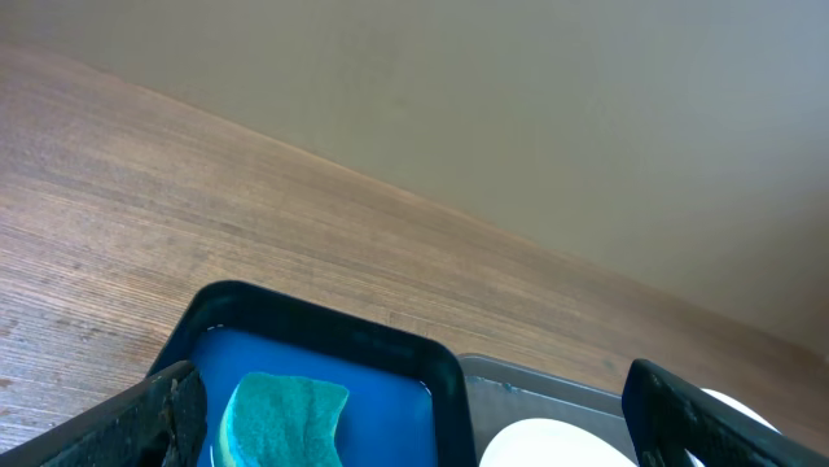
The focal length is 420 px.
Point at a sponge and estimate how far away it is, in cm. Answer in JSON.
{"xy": [280, 417], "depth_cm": 22.7}
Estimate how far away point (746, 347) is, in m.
0.709
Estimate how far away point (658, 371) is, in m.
0.083
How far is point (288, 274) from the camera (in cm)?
36.9
